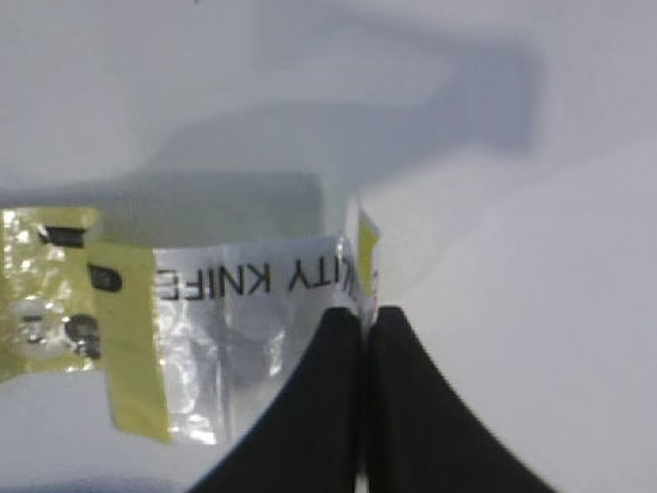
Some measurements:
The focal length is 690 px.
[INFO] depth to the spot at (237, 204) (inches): 5.7
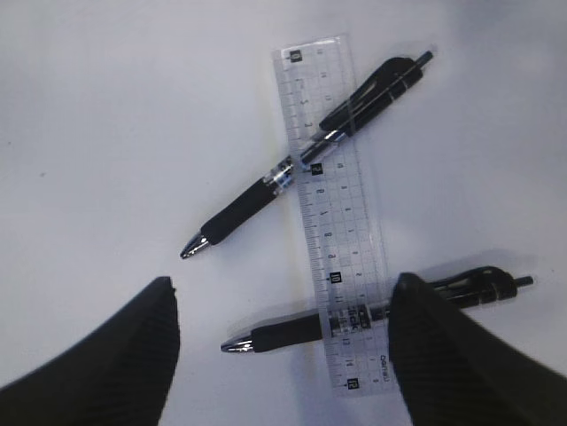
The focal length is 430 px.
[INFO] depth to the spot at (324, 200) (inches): 7.8
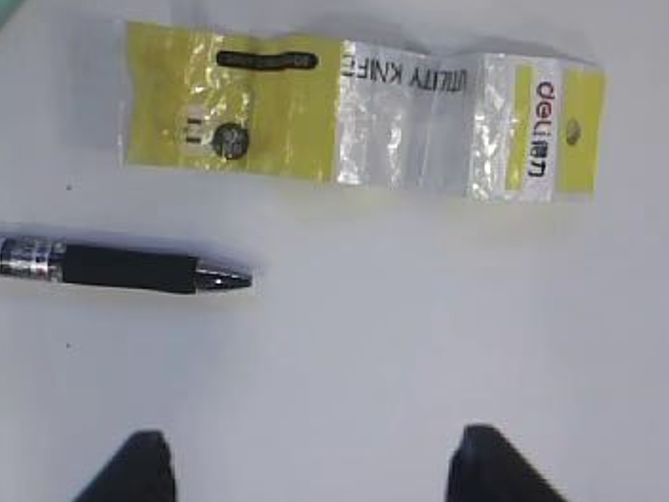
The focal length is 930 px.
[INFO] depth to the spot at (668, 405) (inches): 11.0
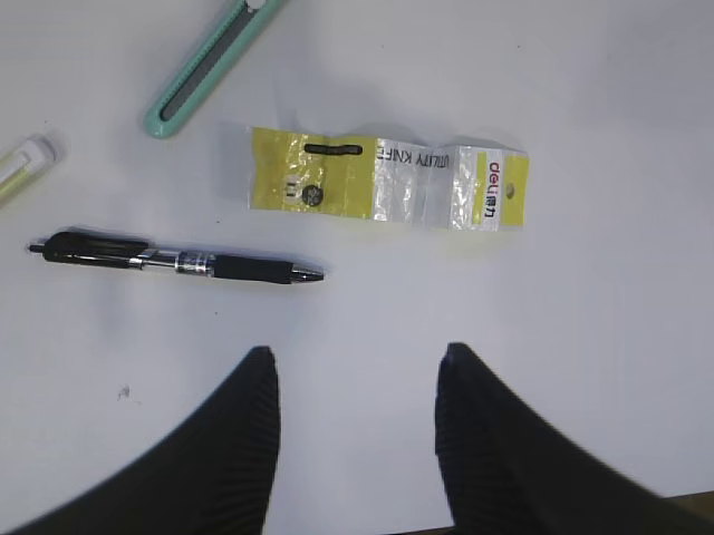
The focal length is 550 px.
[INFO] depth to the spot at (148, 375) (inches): 11.2
